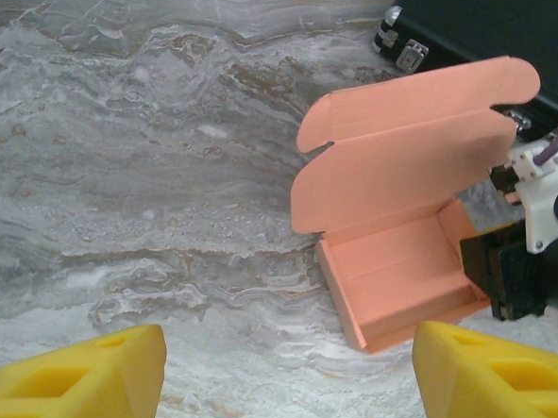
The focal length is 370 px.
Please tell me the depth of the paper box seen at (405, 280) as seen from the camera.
14.7 in
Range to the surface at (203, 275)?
14.1 in
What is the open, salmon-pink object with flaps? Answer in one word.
Box
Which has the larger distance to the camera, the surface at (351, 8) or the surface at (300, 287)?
the surface at (351, 8)
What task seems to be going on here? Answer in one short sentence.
A robot seems to be folding or closing a small cardboard box.
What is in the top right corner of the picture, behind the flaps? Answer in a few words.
A black case with metal latches
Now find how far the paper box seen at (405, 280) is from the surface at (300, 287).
4.2 in
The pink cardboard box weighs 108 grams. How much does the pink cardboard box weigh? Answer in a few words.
108 grams
